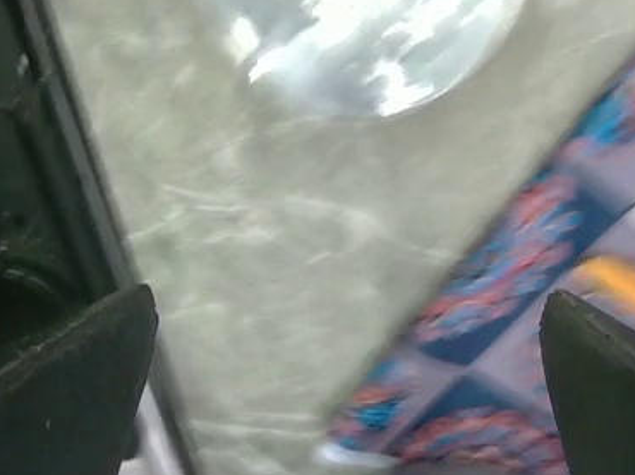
[request] Compare the depth of point (143, 71) and point (580, 355); which is closer to the camera?
Options: point (580, 355) | point (143, 71)
[reply] point (580, 355)
[request] Point (465, 35) and point (580, 355): distance?
Options: 20 cm | 4 cm | 9 cm
[reply] 9 cm
[request] Where along the depth axis is point (74, 369), counting from the camera?
Options: 8 cm | 11 cm
[reply] 11 cm
[request] Depth of point (28, 258) from the viewer?
Options: 32 cm | 65 cm
[reply] 32 cm
[request] If I'm looking through this camera, how far away is point (230, 38)?
Options: 31 cm | 18 cm
[reply] 18 cm
[request] Point (465, 35) vs point (489, 192): is the first one farther from the camera?
Options: No | Yes
[reply] No
